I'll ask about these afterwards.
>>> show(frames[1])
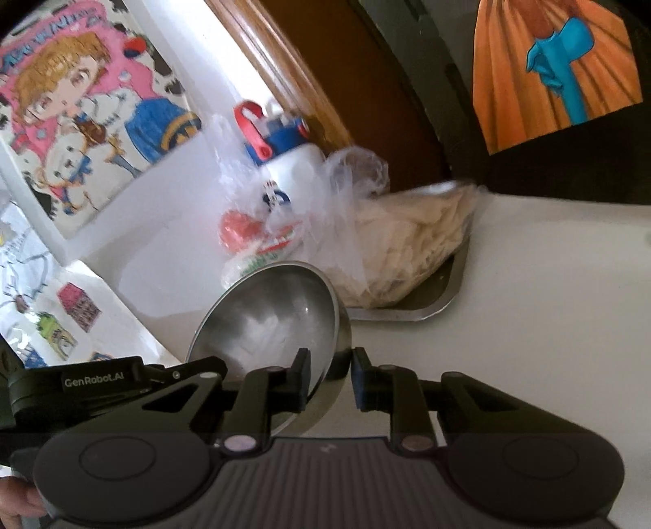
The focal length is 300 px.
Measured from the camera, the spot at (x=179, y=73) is 13.2 in away.
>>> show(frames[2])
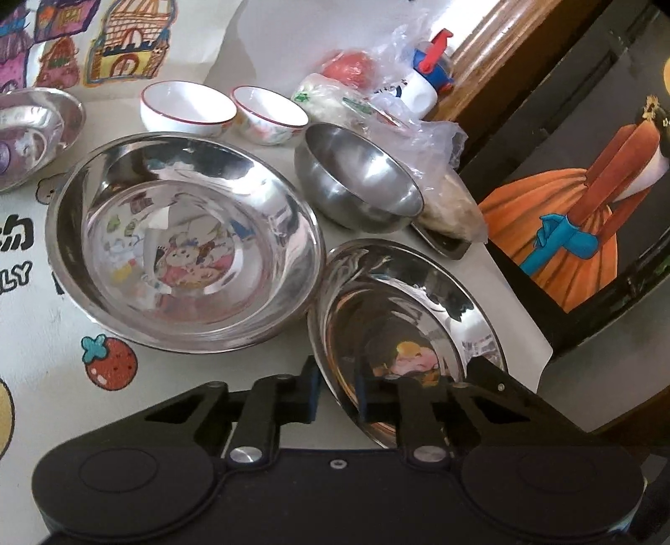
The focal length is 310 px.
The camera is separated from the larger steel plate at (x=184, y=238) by 6.6 in.
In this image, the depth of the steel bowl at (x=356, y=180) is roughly 11.2 in.
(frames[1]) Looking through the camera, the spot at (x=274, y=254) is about 12.5 in away.
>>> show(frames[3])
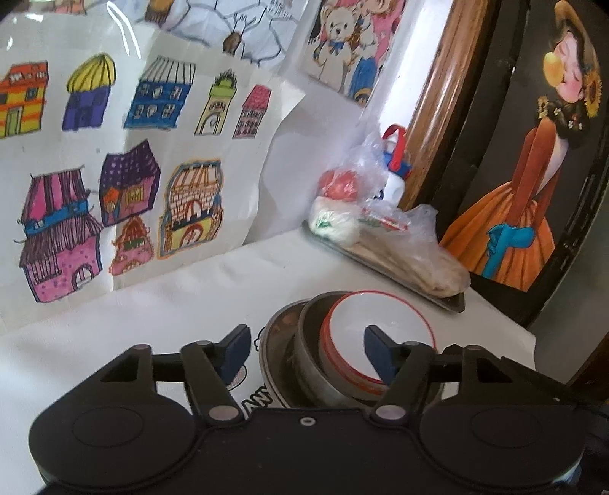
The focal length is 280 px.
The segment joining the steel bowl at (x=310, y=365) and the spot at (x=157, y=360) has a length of 4.2 in.
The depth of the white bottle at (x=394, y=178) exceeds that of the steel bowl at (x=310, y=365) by 13.1 in.
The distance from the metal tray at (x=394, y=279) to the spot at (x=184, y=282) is 11.8 in.
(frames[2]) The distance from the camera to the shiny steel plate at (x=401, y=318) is 8.8 in.
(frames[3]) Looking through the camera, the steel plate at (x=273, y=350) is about 8.3 in away.
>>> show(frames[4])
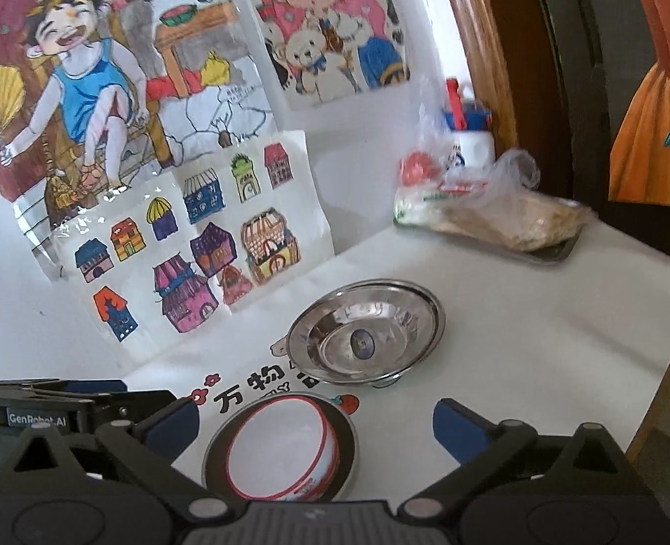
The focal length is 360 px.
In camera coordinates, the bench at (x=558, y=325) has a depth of 13.4 in.
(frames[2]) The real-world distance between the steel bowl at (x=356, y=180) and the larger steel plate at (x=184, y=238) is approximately 6.9 in.
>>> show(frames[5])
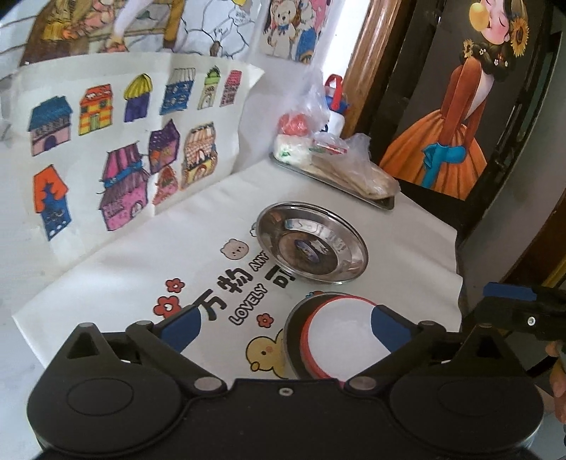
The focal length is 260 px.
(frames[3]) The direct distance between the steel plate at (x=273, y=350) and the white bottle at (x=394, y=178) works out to 16.4 in.
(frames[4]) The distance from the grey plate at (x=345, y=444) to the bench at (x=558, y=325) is 10.4 in.
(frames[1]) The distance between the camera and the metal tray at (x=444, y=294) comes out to 8.9 in.
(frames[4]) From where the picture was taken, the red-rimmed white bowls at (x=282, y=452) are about 9.5 in away.
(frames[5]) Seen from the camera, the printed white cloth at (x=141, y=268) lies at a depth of 11.2 in.
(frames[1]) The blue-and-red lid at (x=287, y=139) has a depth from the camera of 14.2 in.
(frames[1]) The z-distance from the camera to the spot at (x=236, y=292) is 8.0 in.
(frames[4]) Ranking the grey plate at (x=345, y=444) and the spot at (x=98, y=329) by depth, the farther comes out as the spot at (x=98, y=329).
